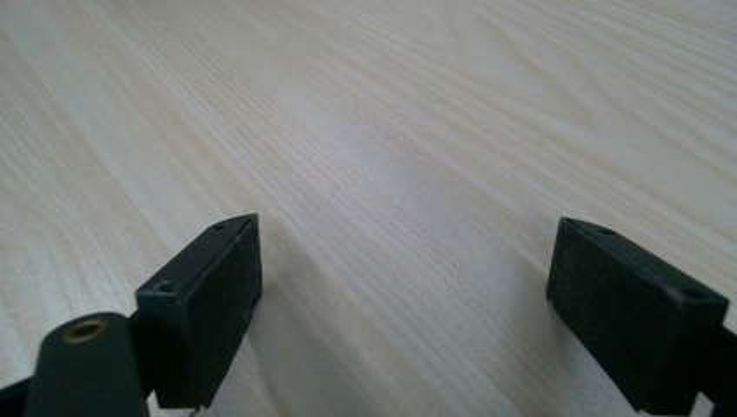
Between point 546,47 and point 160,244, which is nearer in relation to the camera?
point 160,244

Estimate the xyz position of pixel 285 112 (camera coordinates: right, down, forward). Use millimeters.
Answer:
(-29, -34, 135)

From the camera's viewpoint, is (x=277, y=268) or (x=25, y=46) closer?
(x=277, y=268)

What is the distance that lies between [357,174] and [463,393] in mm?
69

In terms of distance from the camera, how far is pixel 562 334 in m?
0.098

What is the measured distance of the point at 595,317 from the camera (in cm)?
7.3

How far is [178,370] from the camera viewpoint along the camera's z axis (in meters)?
0.060

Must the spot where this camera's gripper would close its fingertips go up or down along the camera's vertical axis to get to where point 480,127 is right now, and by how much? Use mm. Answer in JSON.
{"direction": "up", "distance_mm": 34}

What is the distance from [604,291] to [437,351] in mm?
42

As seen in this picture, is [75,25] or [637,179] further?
[75,25]

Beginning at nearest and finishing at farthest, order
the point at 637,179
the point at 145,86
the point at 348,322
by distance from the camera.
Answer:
the point at 348,322
the point at 637,179
the point at 145,86

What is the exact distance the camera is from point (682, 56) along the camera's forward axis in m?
0.149

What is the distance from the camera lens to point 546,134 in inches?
5.10

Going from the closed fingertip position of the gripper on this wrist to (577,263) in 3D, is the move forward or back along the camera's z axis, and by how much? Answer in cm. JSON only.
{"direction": "back", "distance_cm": 3.4}

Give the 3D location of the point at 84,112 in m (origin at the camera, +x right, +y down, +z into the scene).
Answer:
(-0.102, -0.035, 0.135)

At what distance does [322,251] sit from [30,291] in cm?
8.0

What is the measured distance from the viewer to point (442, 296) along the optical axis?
10.3 cm

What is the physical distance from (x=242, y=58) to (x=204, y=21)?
31 millimetres

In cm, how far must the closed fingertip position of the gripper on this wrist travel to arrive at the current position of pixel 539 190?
4.7

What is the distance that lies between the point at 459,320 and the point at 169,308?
7.0 centimetres

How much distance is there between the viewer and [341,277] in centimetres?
10.5

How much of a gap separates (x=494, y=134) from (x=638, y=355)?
84mm

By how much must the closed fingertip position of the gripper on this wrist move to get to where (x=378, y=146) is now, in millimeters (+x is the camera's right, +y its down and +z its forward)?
(-5, -27, 15)

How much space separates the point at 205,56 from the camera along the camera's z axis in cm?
14.9

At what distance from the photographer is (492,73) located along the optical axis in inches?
5.67

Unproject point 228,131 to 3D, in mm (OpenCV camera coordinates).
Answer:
(-48, -27, 131)

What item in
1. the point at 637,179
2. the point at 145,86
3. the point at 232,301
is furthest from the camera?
the point at 145,86
